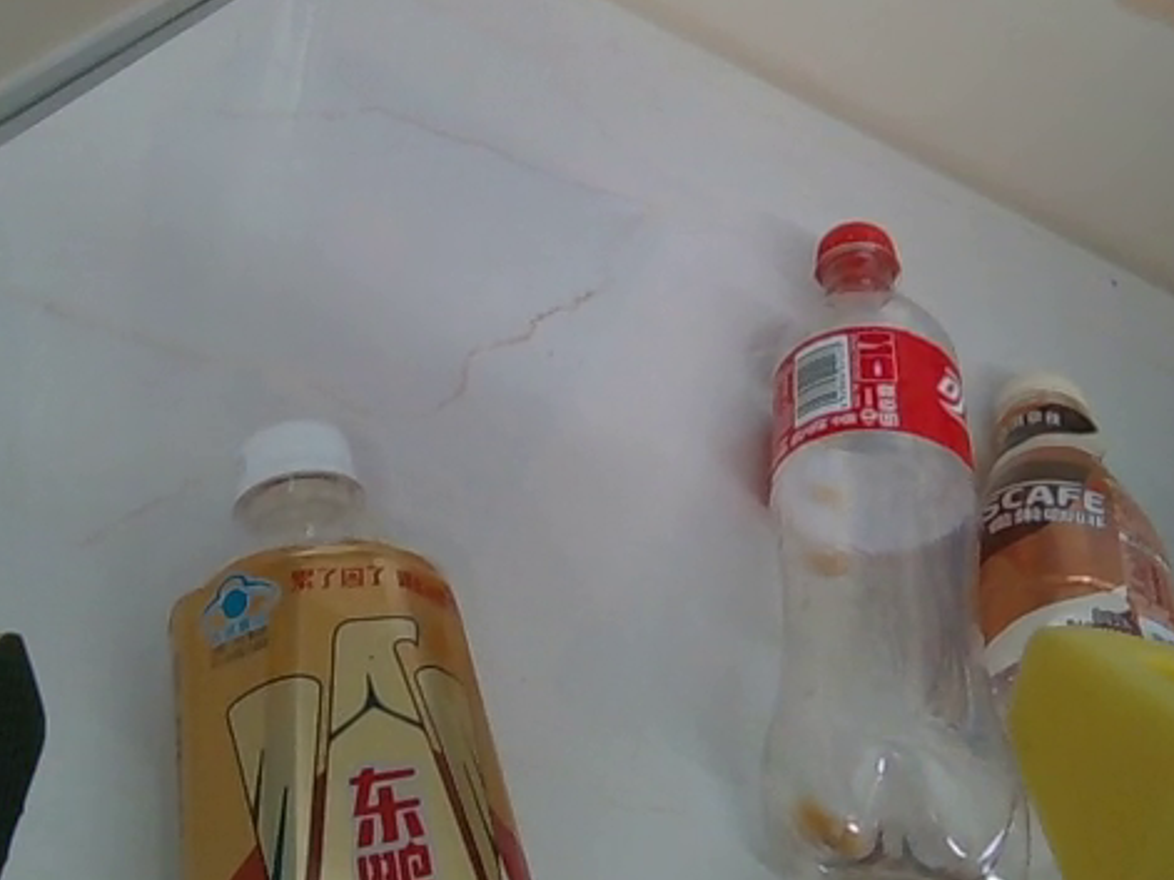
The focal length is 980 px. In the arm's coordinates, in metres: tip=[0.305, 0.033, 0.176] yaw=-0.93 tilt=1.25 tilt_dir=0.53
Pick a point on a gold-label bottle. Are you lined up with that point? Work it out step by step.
Gold-label bottle: pixel (332, 719)
Going straight down, the gripper lands: below the picture
Gap right in the picture ≈ -0.003 m
Gap up in the picture ≈ 0.034 m
Picture right, in the arm's axes = (cos(yaw), sin(yaw)) = (cos(-0.93), sin(-0.93)) = (0.598, -0.802)
Picture up, in the arm's axes = (-sin(yaw), cos(yaw)) = (0.802, 0.598)
Move = gap right × picture right + gap up × picture up = -0.003 × (0.598, -0.802) + 0.034 × (0.802, 0.598) = (0.025, 0.023) m
New position = tip + move = (0.305, 0.033) + (0.025, 0.023) = (0.330, 0.056) m
Distance to move = √(0.025² + 0.023²) = 0.034 m
Lined up (within 0.02 m)? 0.034 ≥ 0.02, so no
